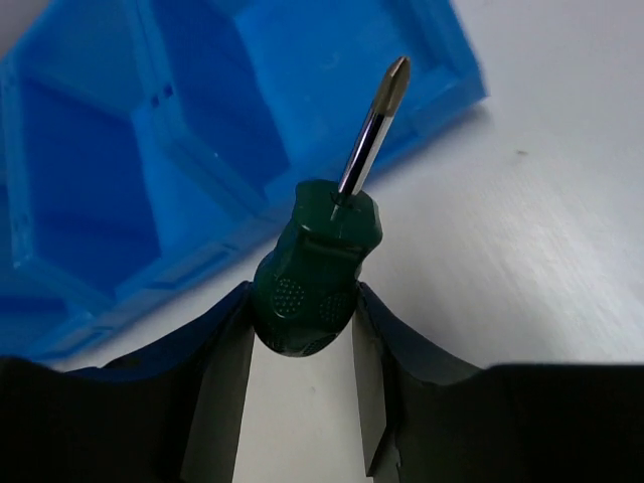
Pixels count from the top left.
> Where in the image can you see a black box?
not visible
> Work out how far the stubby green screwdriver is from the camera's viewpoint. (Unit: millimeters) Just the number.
114
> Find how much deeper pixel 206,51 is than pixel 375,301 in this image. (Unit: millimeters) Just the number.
156
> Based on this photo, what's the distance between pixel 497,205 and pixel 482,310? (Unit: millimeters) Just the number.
62
